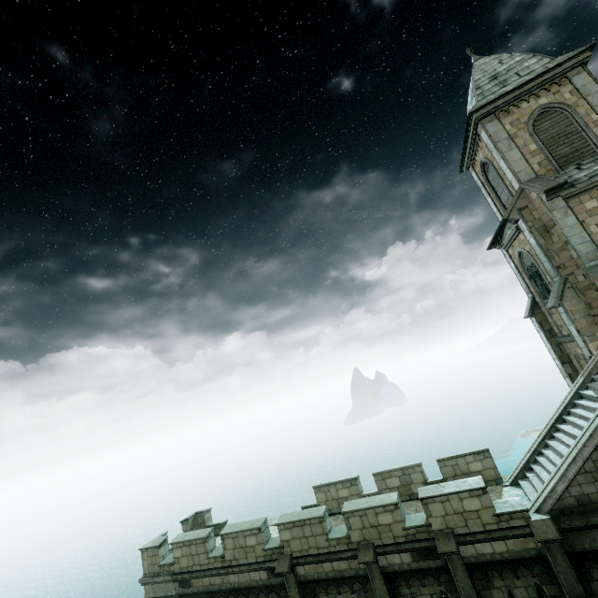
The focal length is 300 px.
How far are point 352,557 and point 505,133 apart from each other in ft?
68.9

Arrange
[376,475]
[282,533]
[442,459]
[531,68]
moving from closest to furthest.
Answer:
[282,533] → [442,459] → [376,475] → [531,68]

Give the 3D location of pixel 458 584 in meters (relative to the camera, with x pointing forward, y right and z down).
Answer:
(9.73, 5.18, 9.29)

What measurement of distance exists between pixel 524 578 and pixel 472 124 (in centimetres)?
2037

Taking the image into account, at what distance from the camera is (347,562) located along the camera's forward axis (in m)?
11.2

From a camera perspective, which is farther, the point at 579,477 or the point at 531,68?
the point at 531,68

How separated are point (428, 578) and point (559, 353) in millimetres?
13598

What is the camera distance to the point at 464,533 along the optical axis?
390 inches

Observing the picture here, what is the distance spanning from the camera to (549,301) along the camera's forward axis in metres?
14.4

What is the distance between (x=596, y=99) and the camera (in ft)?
47.4

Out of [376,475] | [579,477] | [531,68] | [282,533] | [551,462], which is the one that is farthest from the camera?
[531,68]

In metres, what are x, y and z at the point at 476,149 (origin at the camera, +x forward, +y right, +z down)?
(18.33, 10.91, -9.19)

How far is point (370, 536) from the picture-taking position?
434 inches

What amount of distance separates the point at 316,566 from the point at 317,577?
356mm

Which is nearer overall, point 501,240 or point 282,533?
point 282,533

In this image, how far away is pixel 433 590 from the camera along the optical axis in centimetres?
1021

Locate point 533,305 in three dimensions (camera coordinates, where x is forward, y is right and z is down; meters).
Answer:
(17.45, 13.72, 0.35)

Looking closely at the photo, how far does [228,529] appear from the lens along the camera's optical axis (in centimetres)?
1348

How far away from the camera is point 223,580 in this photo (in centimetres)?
1298

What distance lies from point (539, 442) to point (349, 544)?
8517mm

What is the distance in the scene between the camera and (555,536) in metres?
8.73

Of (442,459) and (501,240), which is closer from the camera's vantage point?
(442,459)

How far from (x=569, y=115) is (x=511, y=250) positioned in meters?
7.00
